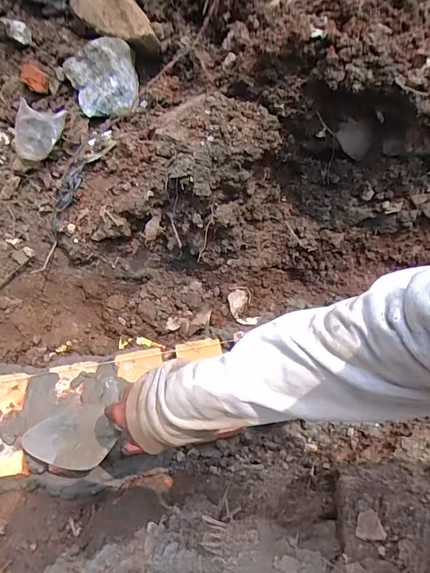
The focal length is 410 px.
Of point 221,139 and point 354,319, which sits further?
point 221,139

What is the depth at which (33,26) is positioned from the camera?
2.463ft

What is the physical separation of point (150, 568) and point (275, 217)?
54.1 cm

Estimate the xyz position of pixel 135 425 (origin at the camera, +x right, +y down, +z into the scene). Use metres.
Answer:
(-0.087, 0.150, 0.447)

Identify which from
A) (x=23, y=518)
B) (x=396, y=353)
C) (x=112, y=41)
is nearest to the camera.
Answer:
(x=396, y=353)

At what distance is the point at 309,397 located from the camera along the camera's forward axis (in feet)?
1.212

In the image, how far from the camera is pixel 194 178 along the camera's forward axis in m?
0.621

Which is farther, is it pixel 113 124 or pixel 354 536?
pixel 113 124

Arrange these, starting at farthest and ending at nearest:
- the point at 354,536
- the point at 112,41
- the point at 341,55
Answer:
the point at 112,41, the point at 341,55, the point at 354,536

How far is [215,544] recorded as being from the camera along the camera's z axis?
436 millimetres

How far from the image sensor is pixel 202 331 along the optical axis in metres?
0.739

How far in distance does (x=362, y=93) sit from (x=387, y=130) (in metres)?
0.102

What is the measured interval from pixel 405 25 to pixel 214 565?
2.233ft

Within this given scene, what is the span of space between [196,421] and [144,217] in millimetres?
373

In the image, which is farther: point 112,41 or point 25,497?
point 112,41

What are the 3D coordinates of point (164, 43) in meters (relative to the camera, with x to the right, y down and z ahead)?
(-0.090, -0.433, 0.729)

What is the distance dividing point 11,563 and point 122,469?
196mm

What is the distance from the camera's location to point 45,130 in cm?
71.2

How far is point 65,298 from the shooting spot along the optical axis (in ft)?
2.521

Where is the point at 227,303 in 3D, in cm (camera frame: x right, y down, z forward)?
(2.2, 3.1, 76.1)

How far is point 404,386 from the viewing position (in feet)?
1.098

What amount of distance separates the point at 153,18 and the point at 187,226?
39.7cm

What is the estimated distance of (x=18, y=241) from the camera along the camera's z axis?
0.766m
